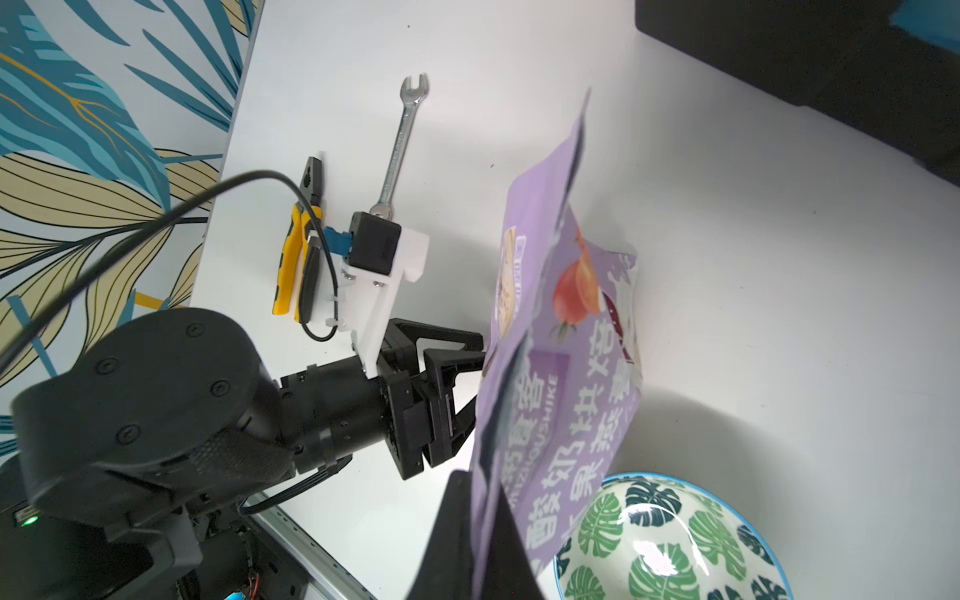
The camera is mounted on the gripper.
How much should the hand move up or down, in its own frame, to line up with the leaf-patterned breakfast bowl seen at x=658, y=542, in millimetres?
down by 171 millimetres
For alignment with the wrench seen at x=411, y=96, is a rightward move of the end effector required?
no
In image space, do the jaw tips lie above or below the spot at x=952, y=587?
above
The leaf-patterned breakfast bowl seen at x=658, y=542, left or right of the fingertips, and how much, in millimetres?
right by 134 millimetres
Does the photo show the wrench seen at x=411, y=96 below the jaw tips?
no
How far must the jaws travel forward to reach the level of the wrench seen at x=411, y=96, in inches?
12.9 inches
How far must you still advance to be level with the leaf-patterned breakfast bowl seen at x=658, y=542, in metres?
0.083 metres
